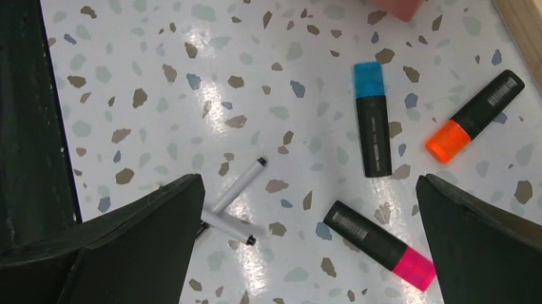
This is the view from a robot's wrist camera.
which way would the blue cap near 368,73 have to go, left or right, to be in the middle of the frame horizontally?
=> left
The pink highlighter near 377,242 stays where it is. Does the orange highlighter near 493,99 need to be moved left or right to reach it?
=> left
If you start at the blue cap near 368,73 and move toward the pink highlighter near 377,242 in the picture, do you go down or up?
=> down
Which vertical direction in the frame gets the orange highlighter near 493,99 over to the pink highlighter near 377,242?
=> down
